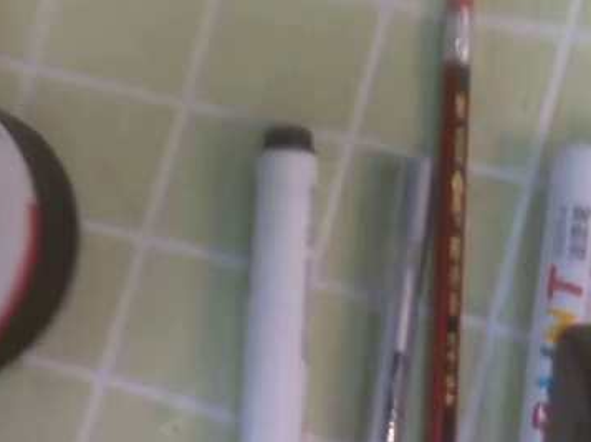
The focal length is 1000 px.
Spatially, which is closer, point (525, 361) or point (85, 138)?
point (525, 361)

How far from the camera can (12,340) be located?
0.260 meters

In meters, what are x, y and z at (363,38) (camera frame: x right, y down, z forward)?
(0.019, -0.051, 0.277)

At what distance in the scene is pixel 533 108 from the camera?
0.265 metres

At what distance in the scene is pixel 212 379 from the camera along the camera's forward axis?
266 mm

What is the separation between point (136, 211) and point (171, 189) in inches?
0.45

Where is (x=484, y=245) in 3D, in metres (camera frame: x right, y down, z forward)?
(0.049, 0.006, 0.260)

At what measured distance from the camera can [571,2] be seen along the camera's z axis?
0.882 feet

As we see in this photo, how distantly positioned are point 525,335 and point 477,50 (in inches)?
3.05

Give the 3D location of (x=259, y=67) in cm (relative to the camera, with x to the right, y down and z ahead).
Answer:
(-1.0, -4.3, 28.1)

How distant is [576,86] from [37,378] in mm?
165

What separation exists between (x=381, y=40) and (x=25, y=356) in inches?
5.18

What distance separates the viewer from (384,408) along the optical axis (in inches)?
9.90

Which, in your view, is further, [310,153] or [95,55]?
[95,55]

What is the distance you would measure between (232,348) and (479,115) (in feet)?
0.297

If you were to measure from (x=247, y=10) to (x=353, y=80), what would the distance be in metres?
0.038

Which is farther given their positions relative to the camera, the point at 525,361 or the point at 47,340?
the point at 47,340

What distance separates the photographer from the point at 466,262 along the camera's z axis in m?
0.259

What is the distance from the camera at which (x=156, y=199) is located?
279 mm

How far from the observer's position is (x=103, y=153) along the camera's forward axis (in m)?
0.284

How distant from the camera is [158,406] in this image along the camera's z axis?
26.8cm
